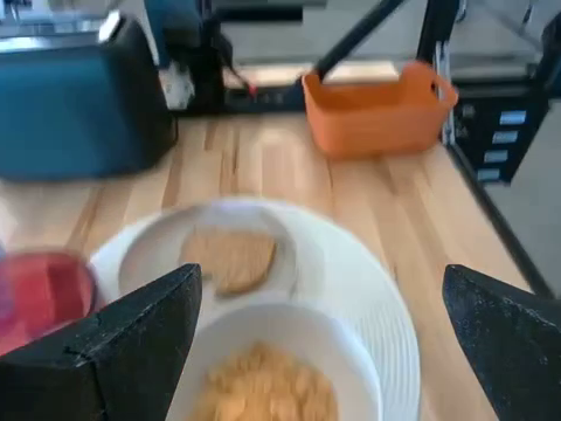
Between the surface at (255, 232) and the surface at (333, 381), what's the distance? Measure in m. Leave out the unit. 0.190
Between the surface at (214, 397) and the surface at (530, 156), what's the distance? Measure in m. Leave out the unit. 2.133
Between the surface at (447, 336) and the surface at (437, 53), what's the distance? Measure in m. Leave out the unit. 0.431
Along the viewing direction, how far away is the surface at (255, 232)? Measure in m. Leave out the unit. 0.438
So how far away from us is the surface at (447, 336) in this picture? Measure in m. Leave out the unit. 0.351
